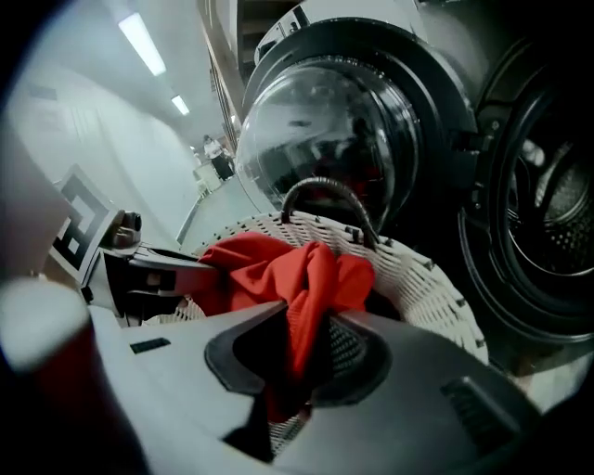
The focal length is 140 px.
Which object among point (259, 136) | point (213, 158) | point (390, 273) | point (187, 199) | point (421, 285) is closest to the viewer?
point (421, 285)

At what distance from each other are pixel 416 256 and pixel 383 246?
0.112 ft

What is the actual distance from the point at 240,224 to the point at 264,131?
17.6 centimetres

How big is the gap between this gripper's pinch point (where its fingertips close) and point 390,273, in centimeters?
12.5

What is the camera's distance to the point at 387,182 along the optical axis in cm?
12.7

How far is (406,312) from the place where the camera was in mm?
152

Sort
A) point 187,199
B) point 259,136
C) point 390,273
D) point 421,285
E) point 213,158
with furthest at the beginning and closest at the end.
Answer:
1. point 213,158
2. point 187,199
3. point 259,136
4. point 390,273
5. point 421,285

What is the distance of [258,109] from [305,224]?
0.202m

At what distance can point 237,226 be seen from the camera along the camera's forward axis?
27.1 centimetres

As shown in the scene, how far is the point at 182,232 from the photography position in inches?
60.14

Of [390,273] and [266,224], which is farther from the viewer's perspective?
[266,224]

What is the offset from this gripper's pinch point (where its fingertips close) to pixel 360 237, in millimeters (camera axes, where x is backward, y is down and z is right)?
(-45, -49, 73)

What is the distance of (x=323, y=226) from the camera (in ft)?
0.607

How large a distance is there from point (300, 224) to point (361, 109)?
163 millimetres

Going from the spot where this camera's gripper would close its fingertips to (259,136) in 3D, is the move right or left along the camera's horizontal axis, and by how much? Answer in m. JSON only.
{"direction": "left", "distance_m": 0.063}

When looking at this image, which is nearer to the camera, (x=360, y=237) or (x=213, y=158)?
(x=360, y=237)

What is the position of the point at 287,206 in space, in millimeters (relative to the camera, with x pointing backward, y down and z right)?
(-198, -40, -21)

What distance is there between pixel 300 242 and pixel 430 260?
0.196 metres

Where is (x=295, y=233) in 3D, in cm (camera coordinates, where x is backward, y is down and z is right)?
(-24.0, -0.2, -1.1)

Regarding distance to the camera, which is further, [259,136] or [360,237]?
[259,136]

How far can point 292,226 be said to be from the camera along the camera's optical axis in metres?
0.229

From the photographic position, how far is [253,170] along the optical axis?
24.3 cm

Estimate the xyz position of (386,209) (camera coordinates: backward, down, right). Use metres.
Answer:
(-0.144, -0.029, 0.095)

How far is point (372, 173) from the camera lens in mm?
131

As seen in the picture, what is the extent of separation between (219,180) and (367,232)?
14.315 feet

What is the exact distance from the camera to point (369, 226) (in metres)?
0.134
